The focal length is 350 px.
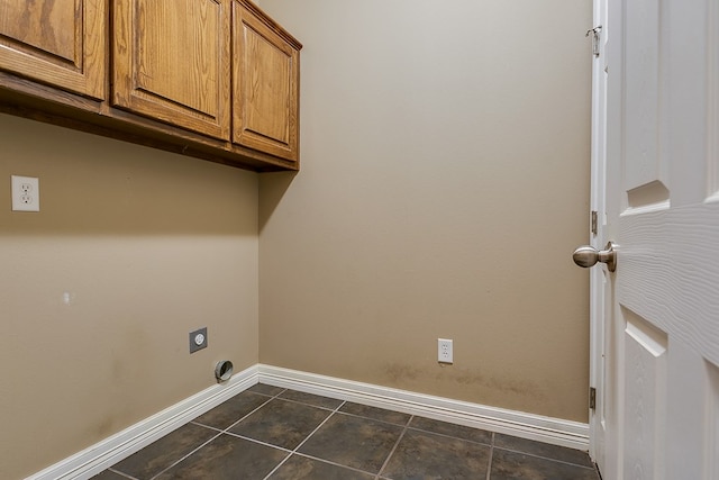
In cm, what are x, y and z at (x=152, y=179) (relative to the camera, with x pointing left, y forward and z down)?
(93, 157, -27)

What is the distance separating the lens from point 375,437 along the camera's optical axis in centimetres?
159

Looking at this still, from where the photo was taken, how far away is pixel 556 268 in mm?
1561

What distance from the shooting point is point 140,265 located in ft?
5.02

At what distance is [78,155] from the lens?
130cm

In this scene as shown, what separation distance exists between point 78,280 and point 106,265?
0.11m

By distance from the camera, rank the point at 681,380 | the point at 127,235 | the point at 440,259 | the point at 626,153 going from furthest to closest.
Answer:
1. the point at 440,259
2. the point at 127,235
3. the point at 626,153
4. the point at 681,380

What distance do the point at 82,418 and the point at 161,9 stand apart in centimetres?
155

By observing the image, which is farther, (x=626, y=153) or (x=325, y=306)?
(x=325, y=306)

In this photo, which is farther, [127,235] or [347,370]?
[347,370]

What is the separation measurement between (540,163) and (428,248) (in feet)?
2.10

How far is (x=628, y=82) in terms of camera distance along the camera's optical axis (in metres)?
0.66

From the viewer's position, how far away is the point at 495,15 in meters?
1.64

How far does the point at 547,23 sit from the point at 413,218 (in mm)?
1044

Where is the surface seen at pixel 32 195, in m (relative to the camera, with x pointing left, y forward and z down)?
(1.10, 1.18, -0.15)

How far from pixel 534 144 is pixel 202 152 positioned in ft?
5.14

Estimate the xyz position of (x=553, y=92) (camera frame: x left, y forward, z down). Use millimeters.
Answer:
(-856, 1550, -650)

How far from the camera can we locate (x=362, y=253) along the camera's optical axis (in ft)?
6.33

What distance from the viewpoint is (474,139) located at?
1687mm

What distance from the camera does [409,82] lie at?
1.80m

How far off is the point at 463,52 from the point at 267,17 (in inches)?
38.7

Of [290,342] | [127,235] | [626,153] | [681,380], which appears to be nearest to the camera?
[681,380]

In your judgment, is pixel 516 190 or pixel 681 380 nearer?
pixel 681 380
